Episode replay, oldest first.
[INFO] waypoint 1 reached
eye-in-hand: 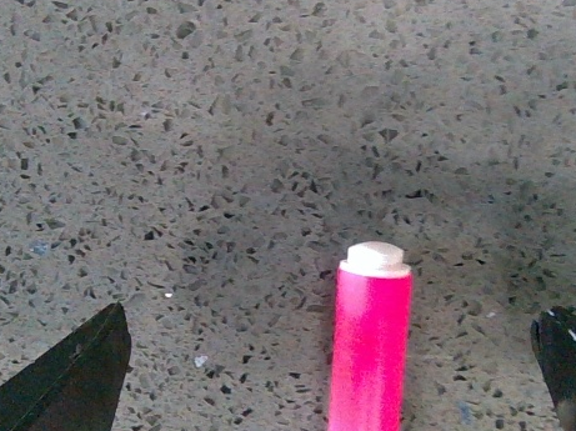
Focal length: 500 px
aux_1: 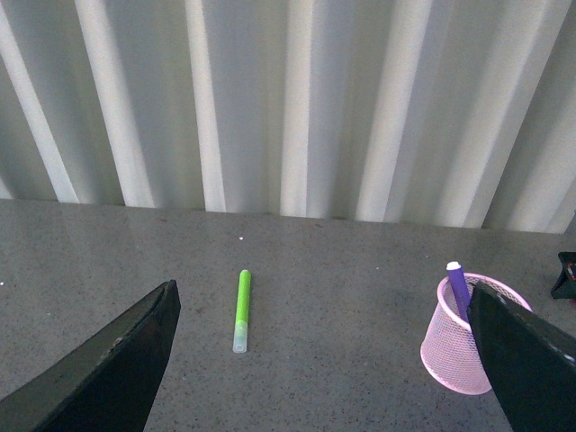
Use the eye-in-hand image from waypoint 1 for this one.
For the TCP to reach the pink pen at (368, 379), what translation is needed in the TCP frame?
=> right by 0.4 inches, down by 0.4 inches, back by 0.2 inches
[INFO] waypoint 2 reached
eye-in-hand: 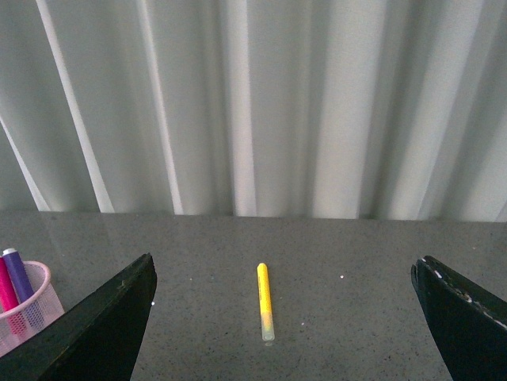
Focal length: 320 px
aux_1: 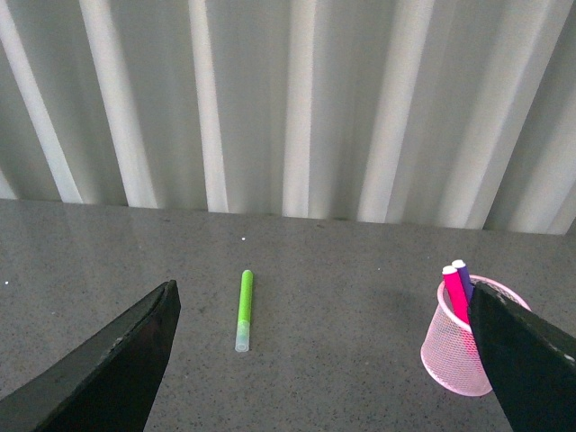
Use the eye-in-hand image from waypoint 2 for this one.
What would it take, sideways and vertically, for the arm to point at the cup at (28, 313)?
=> left by 10.0 inches, down by 8.4 inches
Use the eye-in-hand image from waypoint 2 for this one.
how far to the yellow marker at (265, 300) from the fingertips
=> 14.5 inches
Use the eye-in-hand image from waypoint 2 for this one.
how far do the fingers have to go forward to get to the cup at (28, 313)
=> 6.0 inches
